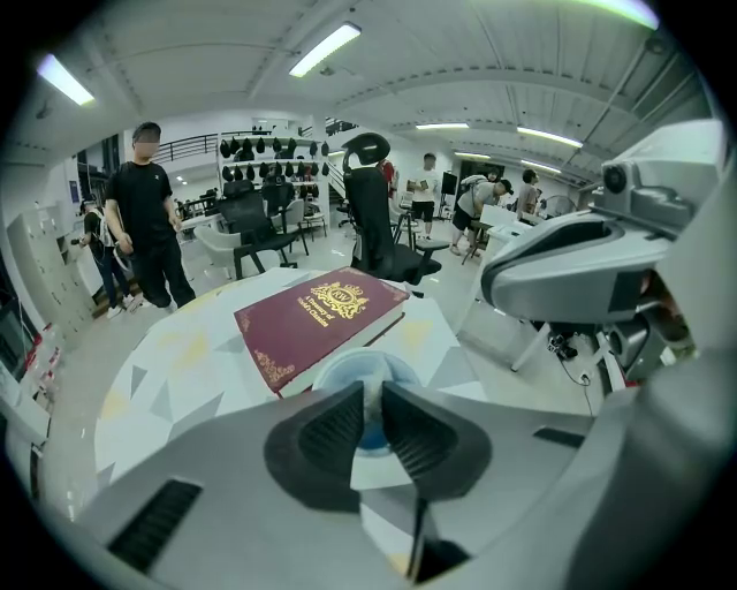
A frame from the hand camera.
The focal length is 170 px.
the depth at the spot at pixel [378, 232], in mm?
approximately 929 millimetres
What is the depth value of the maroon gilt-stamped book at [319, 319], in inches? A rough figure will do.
approximately 8 inches
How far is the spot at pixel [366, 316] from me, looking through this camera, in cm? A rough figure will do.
approximately 22 centimetres
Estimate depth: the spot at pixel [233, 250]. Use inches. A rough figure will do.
approximately 33 inches
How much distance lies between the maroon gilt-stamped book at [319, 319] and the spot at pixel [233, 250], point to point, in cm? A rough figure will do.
approximately 100 centimetres
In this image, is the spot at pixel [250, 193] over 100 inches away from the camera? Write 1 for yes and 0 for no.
0
